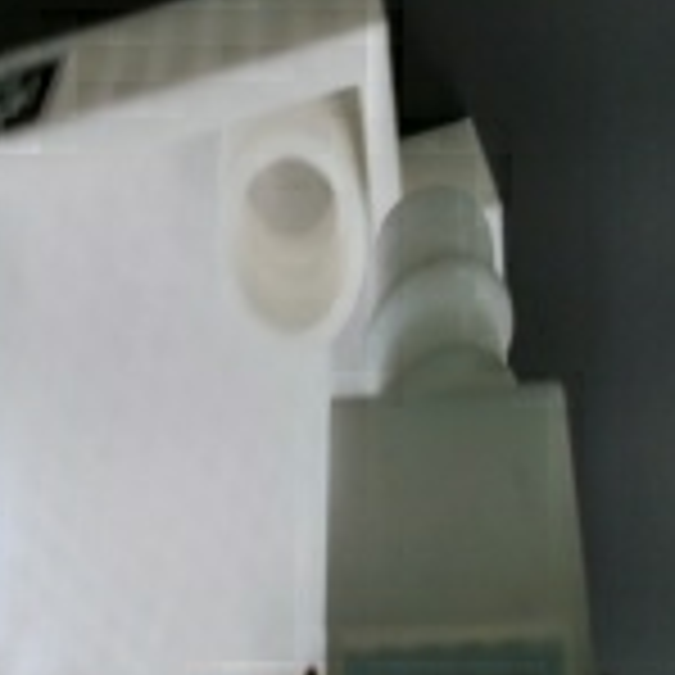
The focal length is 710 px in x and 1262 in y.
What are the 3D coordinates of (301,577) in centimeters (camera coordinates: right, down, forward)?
(-1.1, 4.1, 21.9)

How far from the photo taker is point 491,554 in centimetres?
7.9

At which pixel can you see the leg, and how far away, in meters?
(459,455), 0.084 meters

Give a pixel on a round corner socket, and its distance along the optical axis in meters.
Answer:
(292, 206), 0.178 meters

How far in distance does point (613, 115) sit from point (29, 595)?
18.0 centimetres

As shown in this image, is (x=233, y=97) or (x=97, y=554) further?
(x=97, y=554)

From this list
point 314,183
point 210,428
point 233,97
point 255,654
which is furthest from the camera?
point 255,654

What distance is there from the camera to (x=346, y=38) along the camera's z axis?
14.4cm

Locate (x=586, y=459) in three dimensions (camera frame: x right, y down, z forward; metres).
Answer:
(0.078, 0.022, 0.218)

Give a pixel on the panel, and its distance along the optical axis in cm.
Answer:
(101,455), 20.3 cm

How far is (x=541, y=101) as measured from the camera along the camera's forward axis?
182 millimetres

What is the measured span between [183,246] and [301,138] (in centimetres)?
4.6

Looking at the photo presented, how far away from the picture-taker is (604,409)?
0.213m

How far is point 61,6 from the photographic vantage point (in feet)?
0.559

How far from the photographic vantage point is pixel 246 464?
0.676ft

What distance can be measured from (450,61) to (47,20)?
94 mm

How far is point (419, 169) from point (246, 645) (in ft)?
0.342

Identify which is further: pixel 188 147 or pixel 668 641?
pixel 668 641

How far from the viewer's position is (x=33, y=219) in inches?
7.17

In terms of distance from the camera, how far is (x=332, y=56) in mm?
145
